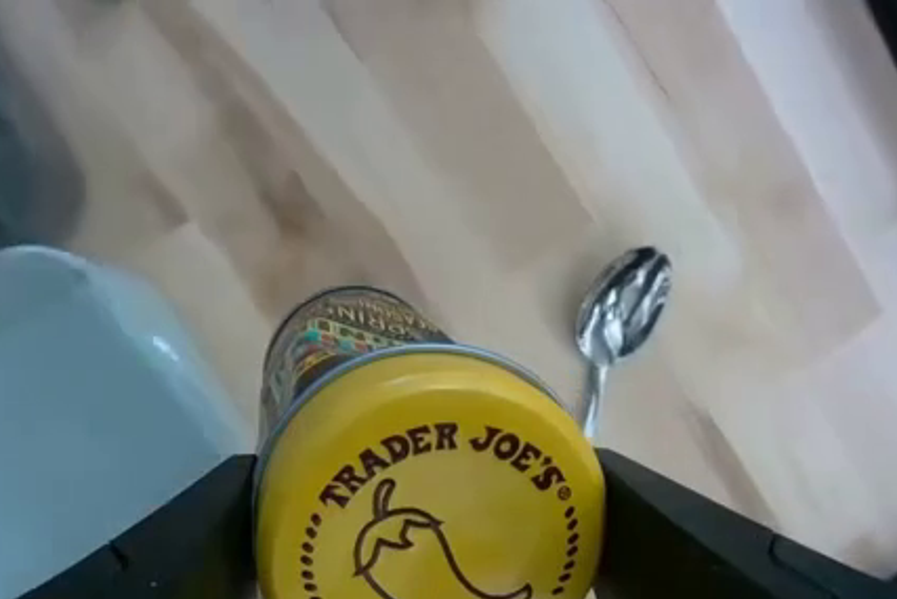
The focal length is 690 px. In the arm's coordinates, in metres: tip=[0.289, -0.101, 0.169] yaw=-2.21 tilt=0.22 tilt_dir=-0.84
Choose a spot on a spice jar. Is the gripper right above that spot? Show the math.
Spice jar: pixel (345, 337)
Spot straight below the gripper: (433, 488)
Offset right in the picture ≈ -0.014 m
Offset up in the picture ≈ 0.022 m
Picture right, in the arm's axes = (cos(yaw), sin(yaw)) = (cos(-2.21), sin(-2.21)) = (-0.597, -0.803)
Picture up, in the arm's axes = (-sin(yaw), cos(yaw)) = (0.803, -0.597)
Move = offset right × picture right + offset up × picture up = -0.014 × (-0.597, -0.803) + 0.022 × (0.803, -0.597) = (0.026, -0.002) m
Target = tip + move = (0.289, -0.101) + (0.026, -0.002) = (0.315, -0.103) m
Distance to move = √(0.026² + (-0.002)²) = 0.026 m
Lined up (within 0.02 m)? 0.026 ≥ 0.02, so no
